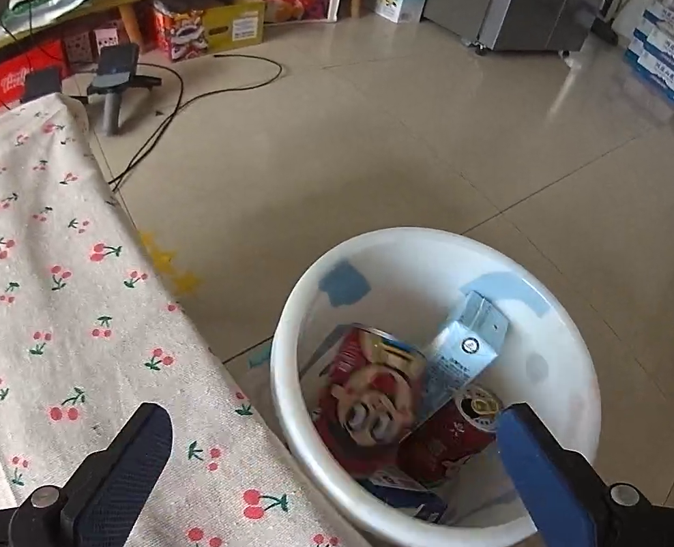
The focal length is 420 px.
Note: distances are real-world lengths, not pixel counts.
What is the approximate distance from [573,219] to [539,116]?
1.536 ft

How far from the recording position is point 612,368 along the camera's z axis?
0.613 meters

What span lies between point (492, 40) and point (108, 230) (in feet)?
4.956

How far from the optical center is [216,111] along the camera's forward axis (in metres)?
0.832

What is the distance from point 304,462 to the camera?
15.7cm

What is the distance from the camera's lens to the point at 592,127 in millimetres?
1190

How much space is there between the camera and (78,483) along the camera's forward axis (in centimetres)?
6.6

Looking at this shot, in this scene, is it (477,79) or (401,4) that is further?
(401,4)

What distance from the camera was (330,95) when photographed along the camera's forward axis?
936 millimetres

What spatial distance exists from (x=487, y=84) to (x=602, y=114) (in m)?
0.566

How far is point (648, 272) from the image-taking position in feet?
2.610

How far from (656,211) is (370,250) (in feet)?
3.919

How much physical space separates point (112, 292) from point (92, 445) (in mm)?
78

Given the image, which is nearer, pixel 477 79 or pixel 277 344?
pixel 277 344

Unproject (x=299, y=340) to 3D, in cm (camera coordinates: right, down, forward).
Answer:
(-1.9, 3.3, 20.2)

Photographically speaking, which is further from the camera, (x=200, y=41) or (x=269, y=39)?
(x=269, y=39)

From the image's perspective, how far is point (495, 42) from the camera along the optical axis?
127.2 centimetres

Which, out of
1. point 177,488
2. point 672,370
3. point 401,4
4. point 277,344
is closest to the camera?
point 177,488

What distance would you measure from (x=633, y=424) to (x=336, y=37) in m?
1.285

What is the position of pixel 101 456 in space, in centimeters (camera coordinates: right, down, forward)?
(-5.2, 4.0, 7.5)

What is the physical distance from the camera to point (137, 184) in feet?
2.199

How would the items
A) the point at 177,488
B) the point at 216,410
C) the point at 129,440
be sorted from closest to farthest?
the point at 129,440 < the point at 177,488 < the point at 216,410

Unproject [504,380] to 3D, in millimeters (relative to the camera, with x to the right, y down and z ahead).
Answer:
(125, 79, 287)
